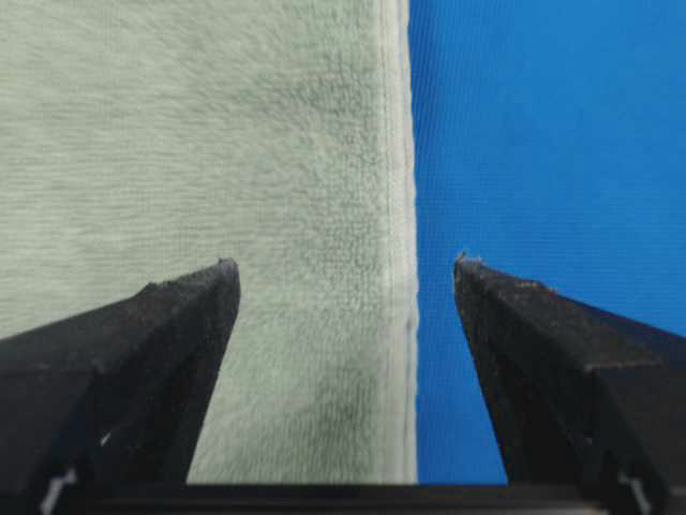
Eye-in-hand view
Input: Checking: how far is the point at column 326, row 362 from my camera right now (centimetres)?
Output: about 17.8cm
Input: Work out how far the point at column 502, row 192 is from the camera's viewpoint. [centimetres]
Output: about 19.6cm
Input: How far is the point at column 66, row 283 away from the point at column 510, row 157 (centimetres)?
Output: about 12.9cm
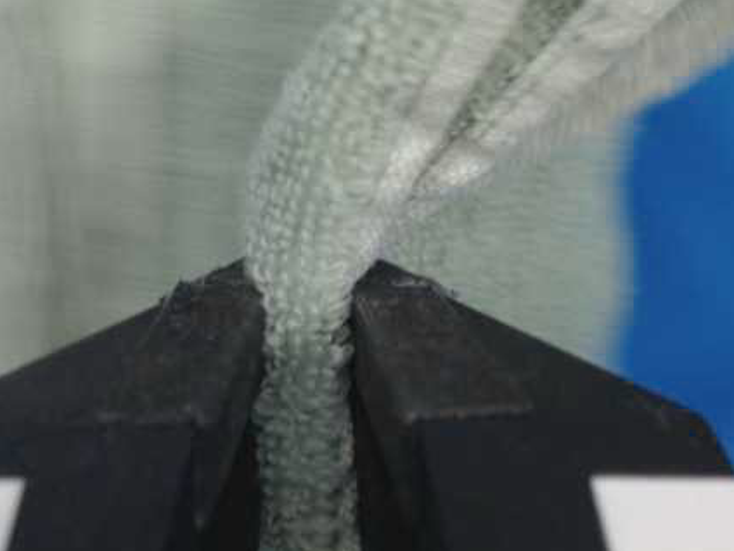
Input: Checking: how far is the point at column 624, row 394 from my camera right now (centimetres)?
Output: about 11.0cm
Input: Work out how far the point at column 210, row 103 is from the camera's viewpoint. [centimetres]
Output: about 20.2cm
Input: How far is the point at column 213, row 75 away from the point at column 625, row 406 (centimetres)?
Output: about 11.8cm
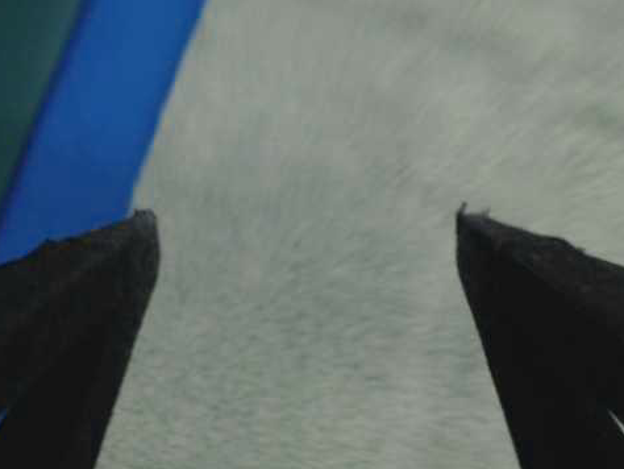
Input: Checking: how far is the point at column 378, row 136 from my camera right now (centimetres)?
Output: about 23.1cm
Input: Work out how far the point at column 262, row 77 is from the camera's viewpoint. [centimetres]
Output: about 24.5cm
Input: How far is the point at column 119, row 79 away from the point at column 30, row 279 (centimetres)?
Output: about 15.0cm
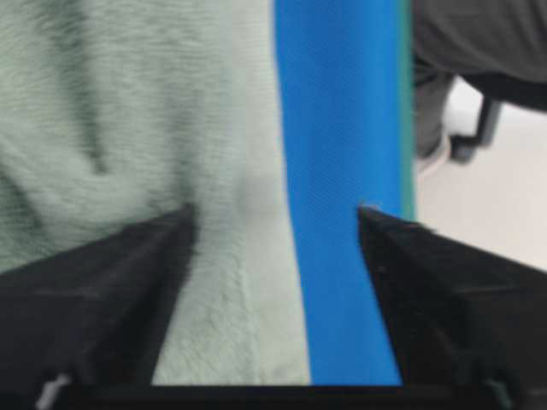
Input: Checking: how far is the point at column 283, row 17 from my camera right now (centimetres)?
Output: about 17.3cm
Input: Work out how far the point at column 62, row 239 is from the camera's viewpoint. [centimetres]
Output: about 13.4cm
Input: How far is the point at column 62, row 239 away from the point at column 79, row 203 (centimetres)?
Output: about 1.0cm
